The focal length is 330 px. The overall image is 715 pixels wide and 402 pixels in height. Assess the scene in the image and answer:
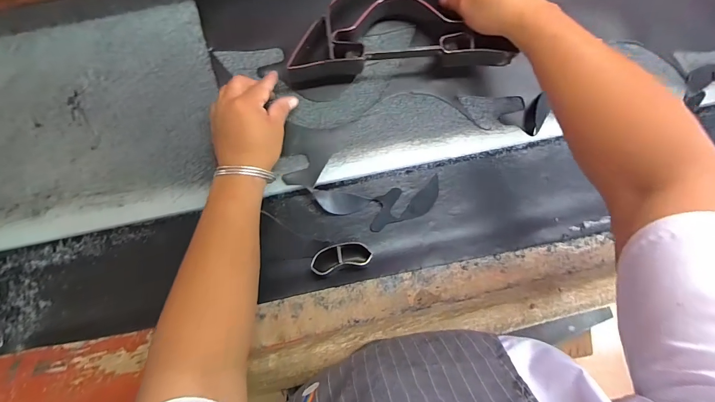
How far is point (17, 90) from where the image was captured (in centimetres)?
41.5

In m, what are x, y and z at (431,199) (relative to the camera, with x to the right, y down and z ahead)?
(0.105, -0.003, 0.471)

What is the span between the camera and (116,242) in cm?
44.6

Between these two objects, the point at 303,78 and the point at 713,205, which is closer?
the point at 713,205

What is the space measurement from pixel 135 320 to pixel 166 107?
27.7cm

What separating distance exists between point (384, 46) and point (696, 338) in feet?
1.34

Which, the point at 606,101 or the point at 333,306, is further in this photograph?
the point at 333,306

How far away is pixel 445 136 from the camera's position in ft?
1.44

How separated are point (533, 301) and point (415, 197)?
200mm

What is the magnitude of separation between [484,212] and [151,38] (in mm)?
495

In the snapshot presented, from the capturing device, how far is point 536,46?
337 millimetres

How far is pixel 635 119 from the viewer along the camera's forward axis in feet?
0.95

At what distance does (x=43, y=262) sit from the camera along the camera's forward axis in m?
0.43

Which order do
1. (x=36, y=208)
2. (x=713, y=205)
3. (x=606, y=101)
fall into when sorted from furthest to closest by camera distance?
(x=36, y=208) → (x=606, y=101) → (x=713, y=205)

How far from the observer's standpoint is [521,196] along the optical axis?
473 millimetres

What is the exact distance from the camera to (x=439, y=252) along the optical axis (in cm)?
45.5

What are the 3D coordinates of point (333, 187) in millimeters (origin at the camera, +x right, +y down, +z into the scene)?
(-34, -19, 464)

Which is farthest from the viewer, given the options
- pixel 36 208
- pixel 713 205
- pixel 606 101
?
pixel 36 208

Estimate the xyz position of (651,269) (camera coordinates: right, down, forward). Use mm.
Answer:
(210, 49, 238)

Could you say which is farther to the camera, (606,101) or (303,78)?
(303,78)

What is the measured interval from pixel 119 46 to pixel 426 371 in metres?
0.50

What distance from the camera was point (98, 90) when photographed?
0.42 metres

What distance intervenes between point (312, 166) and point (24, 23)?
1.280 ft
